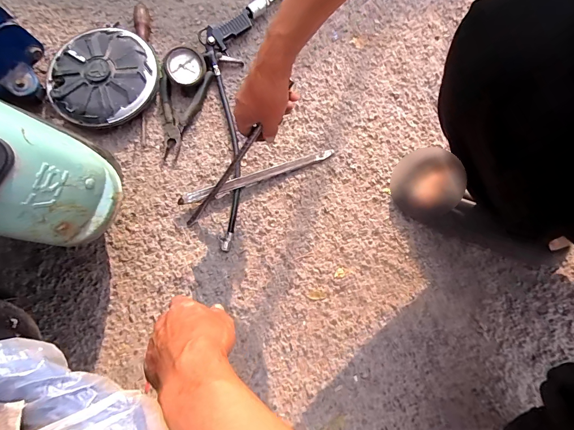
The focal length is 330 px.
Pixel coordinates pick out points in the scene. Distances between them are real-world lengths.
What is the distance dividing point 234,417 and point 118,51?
0.644 m

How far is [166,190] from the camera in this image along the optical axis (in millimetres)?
601

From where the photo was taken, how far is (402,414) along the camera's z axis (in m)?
0.529

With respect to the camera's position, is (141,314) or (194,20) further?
(194,20)

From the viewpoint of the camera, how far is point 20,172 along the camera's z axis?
0.904 feet

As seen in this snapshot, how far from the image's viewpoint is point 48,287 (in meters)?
0.566

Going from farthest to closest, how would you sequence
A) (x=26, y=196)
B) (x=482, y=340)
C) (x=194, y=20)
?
(x=194, y=20)
(x=482, y=340)
(x=26, y=196)

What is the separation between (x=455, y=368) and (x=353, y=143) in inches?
16.70

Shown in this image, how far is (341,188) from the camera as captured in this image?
2.001ft

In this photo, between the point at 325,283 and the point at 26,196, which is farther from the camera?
the point at 325,283

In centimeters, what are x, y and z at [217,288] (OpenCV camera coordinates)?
(-12.1, 12.6, 57.0)

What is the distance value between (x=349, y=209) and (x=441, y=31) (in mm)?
418

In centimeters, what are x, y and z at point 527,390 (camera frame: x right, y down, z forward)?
(39.0, 28.4, 53.5)

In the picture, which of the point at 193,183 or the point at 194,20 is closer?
the point at 193,183

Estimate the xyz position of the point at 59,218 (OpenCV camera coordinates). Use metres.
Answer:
(-0.216, 0.003, 0.314)

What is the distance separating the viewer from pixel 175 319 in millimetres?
310

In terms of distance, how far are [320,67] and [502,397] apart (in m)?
0.663

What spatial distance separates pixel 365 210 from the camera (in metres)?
0.600

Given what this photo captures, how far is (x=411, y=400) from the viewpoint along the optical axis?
1.751 feet

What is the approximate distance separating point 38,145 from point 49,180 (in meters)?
0.031

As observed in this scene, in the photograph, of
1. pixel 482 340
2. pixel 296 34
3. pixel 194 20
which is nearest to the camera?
pixel 296 34

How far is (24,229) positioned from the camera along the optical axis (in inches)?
11.67

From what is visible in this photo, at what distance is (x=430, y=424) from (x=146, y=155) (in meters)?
0.667
